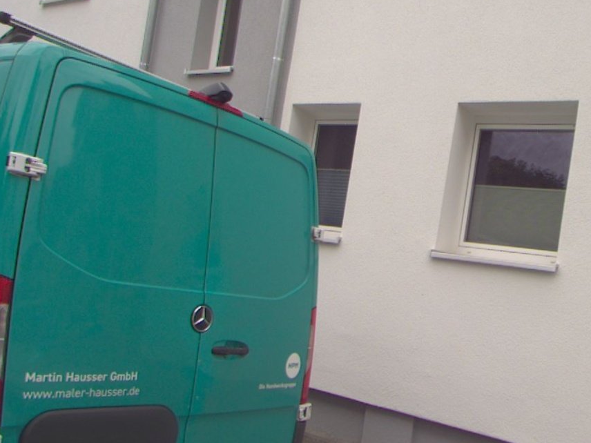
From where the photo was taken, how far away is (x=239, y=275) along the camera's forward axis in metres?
3.54

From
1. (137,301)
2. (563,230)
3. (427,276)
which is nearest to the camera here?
(137,301)

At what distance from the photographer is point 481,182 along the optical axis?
20.3 ft

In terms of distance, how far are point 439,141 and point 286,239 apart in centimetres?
254

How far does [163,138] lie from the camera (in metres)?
3.28

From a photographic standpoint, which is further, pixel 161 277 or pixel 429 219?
pixel 429 219

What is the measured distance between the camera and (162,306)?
3.20m

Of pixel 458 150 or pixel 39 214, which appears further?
pixel 458 150

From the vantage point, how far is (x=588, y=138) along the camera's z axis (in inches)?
195

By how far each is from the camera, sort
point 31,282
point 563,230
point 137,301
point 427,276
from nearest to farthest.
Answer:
point 31,282
point 137,301
point 563,230
point 427,276

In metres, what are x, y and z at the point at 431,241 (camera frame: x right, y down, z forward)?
(1.16, 0.16, 5.74)

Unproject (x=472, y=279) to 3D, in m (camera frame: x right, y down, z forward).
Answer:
(1.44, 0.45, 5.42)

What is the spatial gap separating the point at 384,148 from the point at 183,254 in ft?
10.9

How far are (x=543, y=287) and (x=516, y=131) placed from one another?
4.71ft

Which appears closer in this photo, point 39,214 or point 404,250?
point 39,214

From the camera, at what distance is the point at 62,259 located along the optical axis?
294 centimetres

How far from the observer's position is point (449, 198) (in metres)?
5.78

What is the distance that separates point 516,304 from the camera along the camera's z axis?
5.11 m

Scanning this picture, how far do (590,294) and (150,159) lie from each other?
10.7 feet

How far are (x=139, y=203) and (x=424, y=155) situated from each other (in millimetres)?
3343

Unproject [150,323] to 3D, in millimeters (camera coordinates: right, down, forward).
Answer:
(-625, 438, 3161)

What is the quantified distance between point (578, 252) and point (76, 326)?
11.6 feet

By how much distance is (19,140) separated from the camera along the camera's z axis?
2908mm
